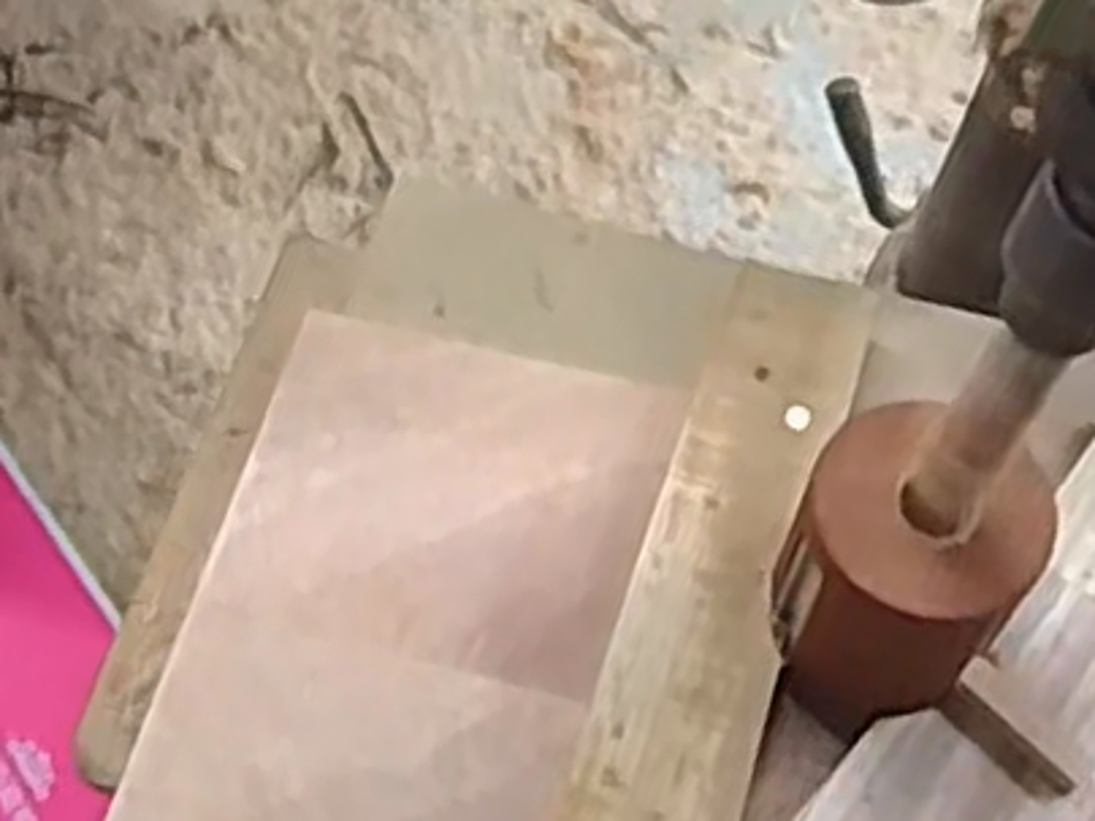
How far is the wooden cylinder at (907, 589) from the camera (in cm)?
56.4
